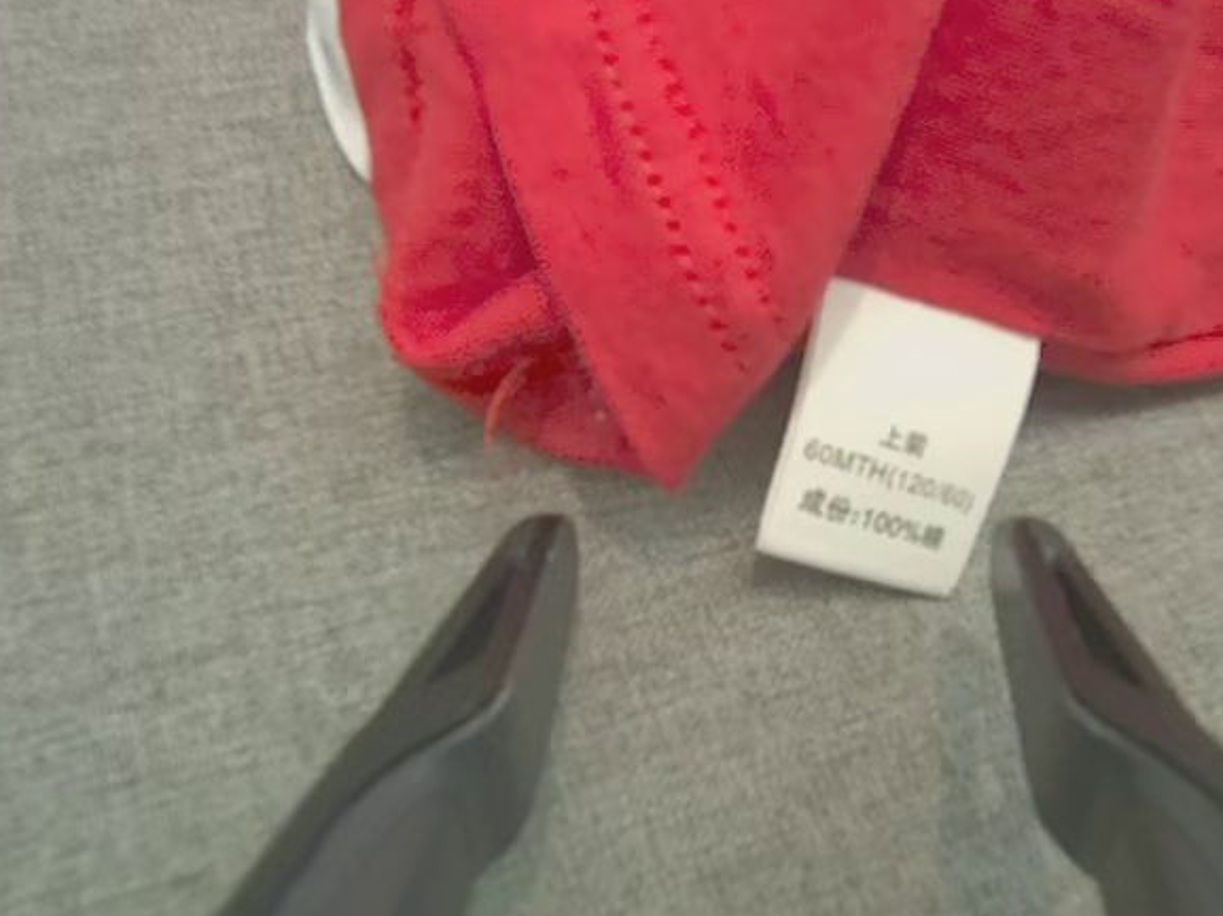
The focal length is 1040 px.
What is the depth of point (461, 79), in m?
0.094
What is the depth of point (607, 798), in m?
0.101
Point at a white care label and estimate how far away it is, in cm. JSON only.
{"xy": [910, 403], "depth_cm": 11.1}
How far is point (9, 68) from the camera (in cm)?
12.7
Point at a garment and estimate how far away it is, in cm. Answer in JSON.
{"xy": [844, 47], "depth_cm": 8.9}
